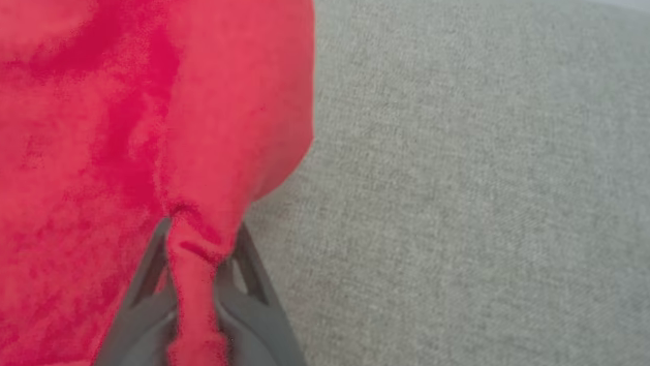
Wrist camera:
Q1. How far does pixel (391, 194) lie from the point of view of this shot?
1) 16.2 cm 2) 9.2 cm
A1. 1)

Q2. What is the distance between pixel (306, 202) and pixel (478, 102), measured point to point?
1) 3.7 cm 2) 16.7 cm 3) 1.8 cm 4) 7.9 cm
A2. 4)

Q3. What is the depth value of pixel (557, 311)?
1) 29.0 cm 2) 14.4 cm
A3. 2)

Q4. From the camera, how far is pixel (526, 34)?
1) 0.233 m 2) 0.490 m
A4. 1)

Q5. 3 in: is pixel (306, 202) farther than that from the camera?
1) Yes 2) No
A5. 1)

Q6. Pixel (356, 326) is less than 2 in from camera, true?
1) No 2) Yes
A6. 1)

